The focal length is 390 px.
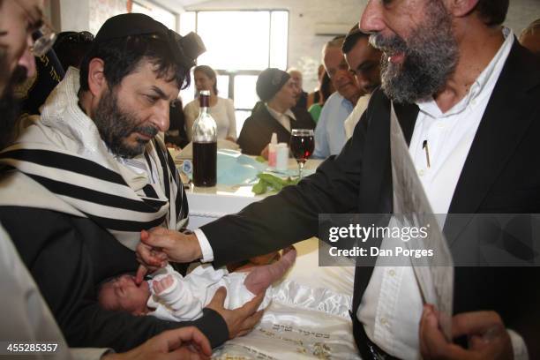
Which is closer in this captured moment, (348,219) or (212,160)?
(348,219)

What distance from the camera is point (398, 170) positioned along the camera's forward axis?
109 centimetres

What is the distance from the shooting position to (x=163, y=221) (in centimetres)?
172

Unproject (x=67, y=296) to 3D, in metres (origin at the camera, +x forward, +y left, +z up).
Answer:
(1.23, 0.63, -0.37)

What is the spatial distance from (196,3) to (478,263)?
40.1 feet

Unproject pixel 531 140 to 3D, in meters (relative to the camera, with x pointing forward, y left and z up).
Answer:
(1.19, -0.79, 0.12)

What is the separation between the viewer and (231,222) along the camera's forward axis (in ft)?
5.21

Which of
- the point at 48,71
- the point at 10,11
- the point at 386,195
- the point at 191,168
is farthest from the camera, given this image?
the point at 191,168

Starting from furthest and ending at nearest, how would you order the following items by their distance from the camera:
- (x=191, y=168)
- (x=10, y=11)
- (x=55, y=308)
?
(x=191, y=168) → (x=55, y=308) → (x=10, y=11)

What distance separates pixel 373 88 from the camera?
2875 millimetres

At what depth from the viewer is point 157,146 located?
6.31ft

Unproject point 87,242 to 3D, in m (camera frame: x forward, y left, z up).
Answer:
(1.38, 0.64, -0.22)

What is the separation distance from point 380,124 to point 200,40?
0.82m

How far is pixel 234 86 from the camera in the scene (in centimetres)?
1184

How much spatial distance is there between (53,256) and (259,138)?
3.36 metres

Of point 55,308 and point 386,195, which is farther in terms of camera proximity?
point 386,195

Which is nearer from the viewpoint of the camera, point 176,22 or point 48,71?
point 48,71

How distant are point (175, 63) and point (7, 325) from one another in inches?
43.6

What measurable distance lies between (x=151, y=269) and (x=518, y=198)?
1298 millimetres

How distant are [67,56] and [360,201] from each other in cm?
196

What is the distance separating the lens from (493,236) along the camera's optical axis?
1.20 meters

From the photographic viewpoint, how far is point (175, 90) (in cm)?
164

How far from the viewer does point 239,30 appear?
1173 centimetres
